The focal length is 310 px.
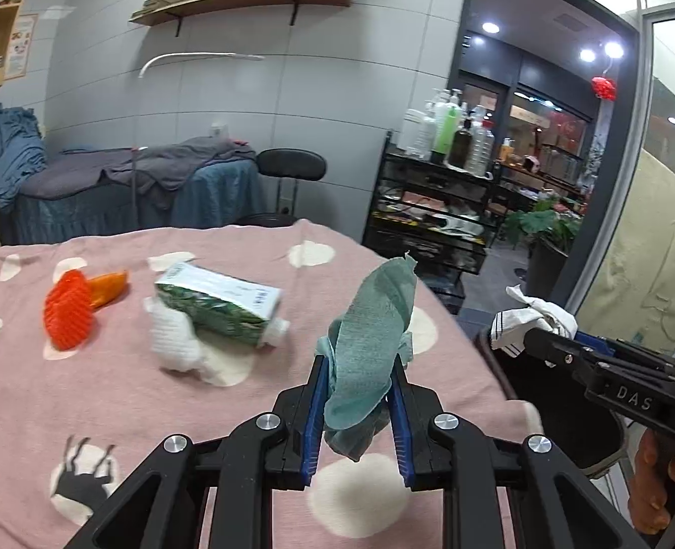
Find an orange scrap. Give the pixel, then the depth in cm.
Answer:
[108,282], 30.4 cm

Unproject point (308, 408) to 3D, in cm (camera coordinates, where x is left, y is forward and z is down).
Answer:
(0.9, 8.3, 3.9)

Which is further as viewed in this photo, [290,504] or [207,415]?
[207,415]

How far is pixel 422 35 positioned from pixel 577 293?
5.074 feet

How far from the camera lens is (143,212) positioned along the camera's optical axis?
0.82m

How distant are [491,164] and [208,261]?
33.53 inches

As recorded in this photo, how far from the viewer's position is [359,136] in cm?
128.4

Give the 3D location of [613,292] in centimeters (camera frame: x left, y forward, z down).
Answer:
(-160.5, 127.2, 9.1)

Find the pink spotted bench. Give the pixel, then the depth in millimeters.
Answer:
(121, 416), 186 millimeters

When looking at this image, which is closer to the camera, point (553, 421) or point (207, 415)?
point (207, 415)

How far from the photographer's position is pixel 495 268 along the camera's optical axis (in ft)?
8.84

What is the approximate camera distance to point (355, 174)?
1.36m

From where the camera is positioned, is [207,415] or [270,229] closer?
[207,415]

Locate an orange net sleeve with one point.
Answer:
[69,318]

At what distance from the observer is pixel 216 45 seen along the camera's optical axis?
116.2 centimetres

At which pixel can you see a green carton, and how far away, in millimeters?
[219,303], 263 millimeters

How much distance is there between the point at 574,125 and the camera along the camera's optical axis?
3.26 meters

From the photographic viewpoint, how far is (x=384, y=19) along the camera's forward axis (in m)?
1.00

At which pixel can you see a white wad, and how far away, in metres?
(176, 338), 0.235 metres

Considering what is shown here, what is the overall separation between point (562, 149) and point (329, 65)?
4195 mm

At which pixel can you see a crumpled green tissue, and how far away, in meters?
(370, 338), 0.107 meters

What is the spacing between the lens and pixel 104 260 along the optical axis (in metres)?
0.38

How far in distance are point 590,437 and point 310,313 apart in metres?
0.48
